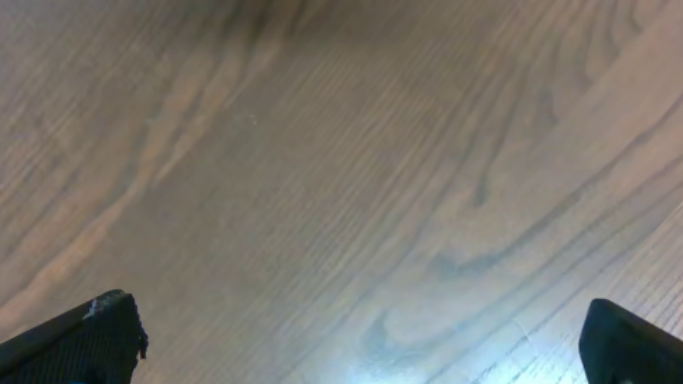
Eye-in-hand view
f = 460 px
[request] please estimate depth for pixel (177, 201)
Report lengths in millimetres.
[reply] About 338 millimetres
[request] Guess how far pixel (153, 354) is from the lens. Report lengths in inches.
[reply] About 13.4 inches
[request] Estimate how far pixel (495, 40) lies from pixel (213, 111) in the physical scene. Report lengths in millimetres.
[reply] About 209 millimetres
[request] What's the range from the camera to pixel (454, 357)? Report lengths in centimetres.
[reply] About 32.1 centimetres
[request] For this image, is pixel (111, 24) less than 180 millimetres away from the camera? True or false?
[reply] False
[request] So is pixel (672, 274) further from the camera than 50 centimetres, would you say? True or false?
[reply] False
